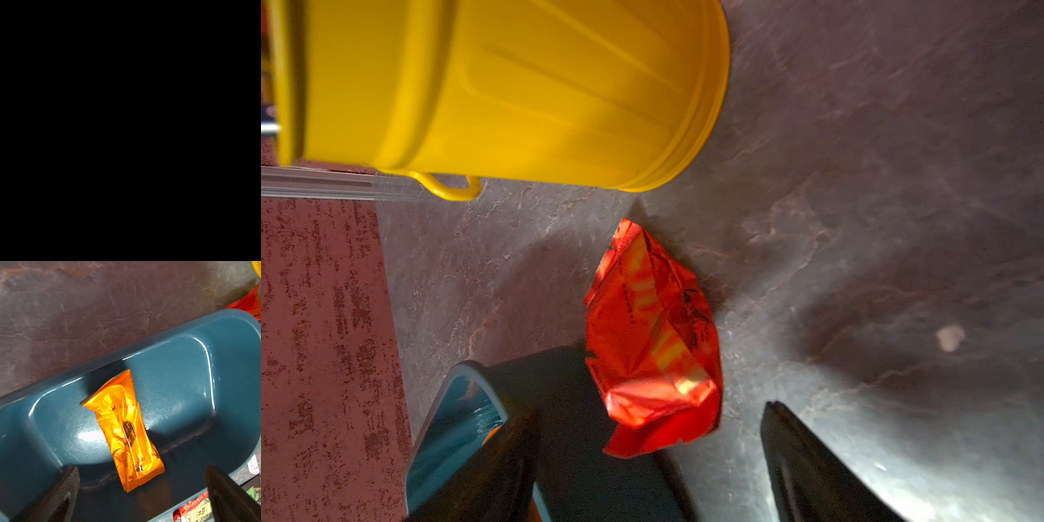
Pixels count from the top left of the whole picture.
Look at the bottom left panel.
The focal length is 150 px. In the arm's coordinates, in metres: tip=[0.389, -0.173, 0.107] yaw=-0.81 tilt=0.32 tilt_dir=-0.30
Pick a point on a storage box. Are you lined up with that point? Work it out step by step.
Storage box: pixel (184, 368)
Where the gripper would land: (126, 423)
Gap right in the picture ≈ 0.079 m
Gap up in the picture ≈ 0.044 m
Picture right, in the arm's axes = (cos(yaw), sin(yaw)) = (cos(-0.81), sin(-0.81)) = (0.689, -0.724)
Picture up, in the arm's axes = (-sin(yaw), cos(yaw)) = (0.724, 0.689)
Move = gap right × picture right + gap up × picture up = 0.079 × (0.689, -0.724) + 0.044 × (0.724, 0.689) = (0.086, -0.027) m
New position = tip + move = (0.389, -0.173) + (0.086, -0.027) = (0.475, -0.200) m
Length of the move = √(0.086² + (-0.027)²) = 0.090 m
Lined up (within 0.02 m)? 0.090 ≥ 0.02, so no
